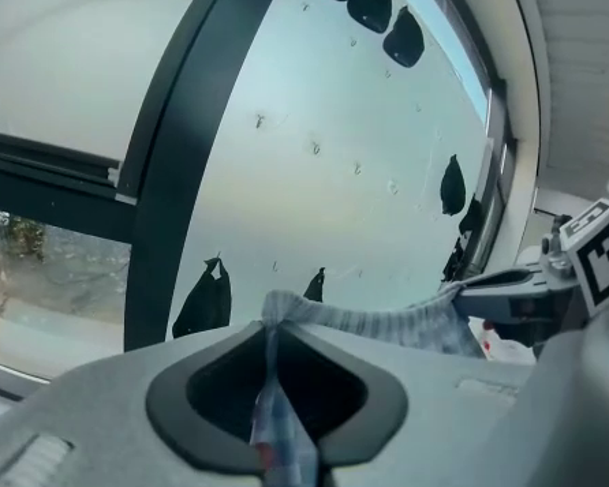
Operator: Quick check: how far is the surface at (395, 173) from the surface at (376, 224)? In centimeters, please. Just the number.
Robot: 18.1
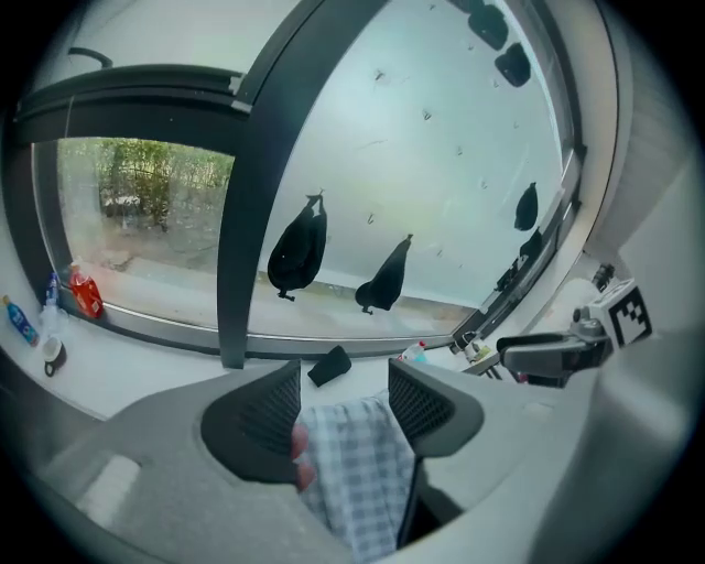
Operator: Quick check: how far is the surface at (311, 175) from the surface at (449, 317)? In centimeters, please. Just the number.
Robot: 130.3
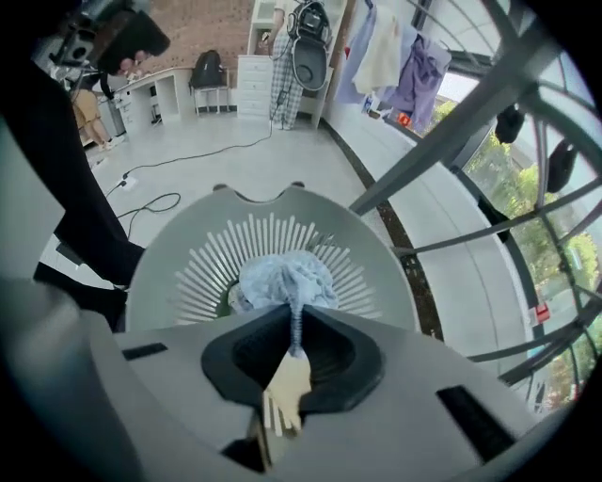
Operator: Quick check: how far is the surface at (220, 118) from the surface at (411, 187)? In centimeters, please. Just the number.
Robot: 215.9
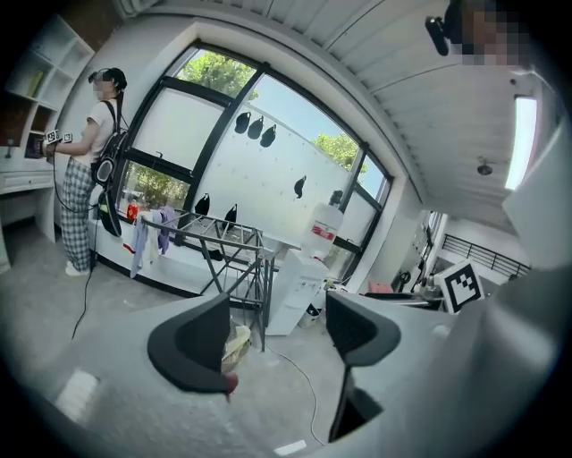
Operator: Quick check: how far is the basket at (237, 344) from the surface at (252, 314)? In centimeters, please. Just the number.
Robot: 58.9
